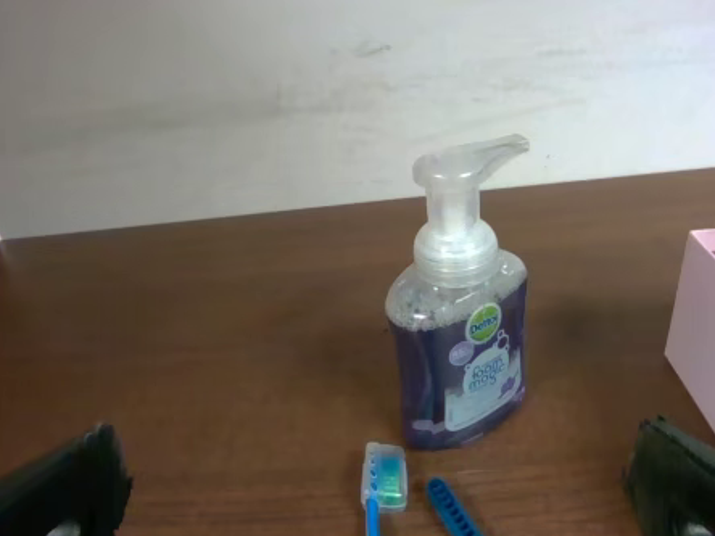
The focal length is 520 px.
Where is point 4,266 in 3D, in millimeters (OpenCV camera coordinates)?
(-415, -2, 628)

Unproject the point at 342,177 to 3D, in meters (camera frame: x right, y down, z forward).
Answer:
(-0.018, -0.108, 0.625)

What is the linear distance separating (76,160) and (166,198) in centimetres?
11.3

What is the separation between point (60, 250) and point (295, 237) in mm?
301

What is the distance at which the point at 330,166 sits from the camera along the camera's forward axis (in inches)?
24.36

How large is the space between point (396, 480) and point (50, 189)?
59.7 cm

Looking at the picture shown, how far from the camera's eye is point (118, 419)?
0.367m

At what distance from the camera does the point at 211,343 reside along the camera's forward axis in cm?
42.9

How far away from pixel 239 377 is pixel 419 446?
151 mm

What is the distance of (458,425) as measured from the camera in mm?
292

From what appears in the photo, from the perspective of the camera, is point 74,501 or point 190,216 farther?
point 190,216

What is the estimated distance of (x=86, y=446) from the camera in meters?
0.086

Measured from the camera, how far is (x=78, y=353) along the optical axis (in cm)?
44.6

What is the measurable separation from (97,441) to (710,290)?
30.4 centimetres

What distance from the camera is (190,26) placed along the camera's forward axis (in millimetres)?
552

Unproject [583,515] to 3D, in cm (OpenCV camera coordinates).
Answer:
(11.2, 12.3, 25.3)

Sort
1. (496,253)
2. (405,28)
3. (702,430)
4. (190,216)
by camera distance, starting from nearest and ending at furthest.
(496,253)
(702,430)
(405,28)
(190,216)

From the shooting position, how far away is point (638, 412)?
11.88 inches

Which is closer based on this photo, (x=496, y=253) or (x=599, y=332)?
(x=496, y=253)

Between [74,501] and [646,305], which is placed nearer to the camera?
[74,501]

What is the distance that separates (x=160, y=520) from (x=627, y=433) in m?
0.266

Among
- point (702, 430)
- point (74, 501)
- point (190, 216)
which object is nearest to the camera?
point (74, 501)

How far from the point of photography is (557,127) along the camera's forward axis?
57.2 cm
